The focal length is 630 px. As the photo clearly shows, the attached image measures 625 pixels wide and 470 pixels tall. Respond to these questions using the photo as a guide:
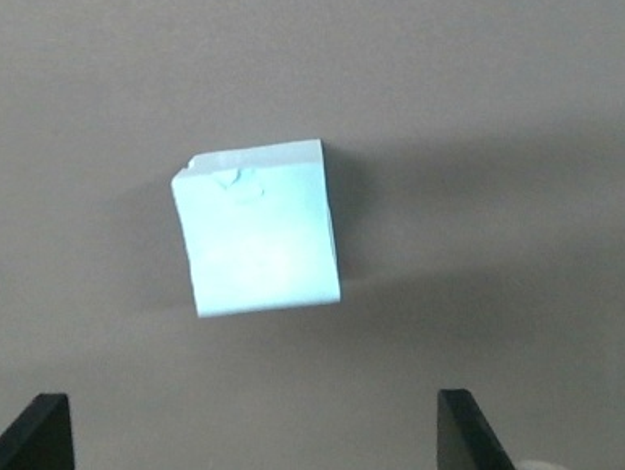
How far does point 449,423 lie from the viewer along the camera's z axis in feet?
0.469

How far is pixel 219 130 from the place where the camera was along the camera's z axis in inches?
11.77

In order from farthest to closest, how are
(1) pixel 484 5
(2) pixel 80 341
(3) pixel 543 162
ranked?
(2) pixel 80 341 > (3) pixel 543 162 > (1) pixel 484 5

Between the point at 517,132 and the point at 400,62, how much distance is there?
65 millimetres

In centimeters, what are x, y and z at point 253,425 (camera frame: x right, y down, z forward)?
(-3.2, 10.3, 34.8)

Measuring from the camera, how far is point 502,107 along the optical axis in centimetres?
29.6

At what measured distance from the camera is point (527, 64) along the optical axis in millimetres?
290

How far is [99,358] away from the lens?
0.336 metres

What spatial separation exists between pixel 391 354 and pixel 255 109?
0.145 meters

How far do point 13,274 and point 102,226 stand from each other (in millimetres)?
56

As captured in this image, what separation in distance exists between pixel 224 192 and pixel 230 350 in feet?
0.400

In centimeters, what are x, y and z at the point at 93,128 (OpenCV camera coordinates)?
(-10.7, -5.2, 29.9)

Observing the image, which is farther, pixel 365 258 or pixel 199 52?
pixel 365 258

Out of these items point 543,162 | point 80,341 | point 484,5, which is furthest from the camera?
point 80,341

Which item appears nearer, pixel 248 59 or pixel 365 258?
pixel 248 59

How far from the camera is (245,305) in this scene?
0.830 ft

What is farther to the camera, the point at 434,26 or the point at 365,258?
the point at 365,258

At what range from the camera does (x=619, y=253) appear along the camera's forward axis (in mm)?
318

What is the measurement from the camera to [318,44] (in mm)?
287

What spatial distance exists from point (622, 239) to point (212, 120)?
0.691 ft

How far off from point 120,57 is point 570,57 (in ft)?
0.690

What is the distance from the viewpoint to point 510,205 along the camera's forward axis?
31.0 cm

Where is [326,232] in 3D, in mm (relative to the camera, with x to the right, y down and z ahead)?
(5, -1, 245)
